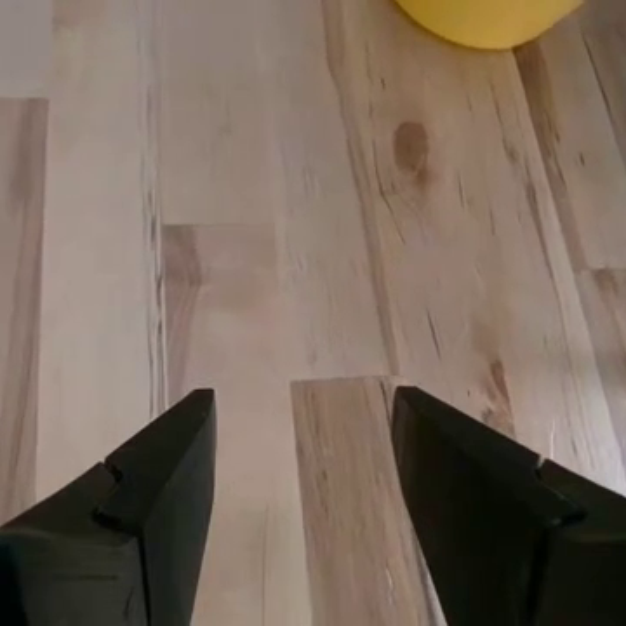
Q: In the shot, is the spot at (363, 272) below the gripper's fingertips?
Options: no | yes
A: no
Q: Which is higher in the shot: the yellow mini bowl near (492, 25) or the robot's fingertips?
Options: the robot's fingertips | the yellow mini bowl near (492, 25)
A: the yellow mini bowl near (492, 25)
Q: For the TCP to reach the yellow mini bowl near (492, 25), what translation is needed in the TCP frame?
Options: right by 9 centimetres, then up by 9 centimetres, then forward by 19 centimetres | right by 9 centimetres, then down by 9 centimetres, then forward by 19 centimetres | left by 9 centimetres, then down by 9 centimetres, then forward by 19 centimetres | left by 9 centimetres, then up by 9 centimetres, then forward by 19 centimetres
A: right by 9 centimetres, then up by 9 centimetres, then forward by 19 centimetres
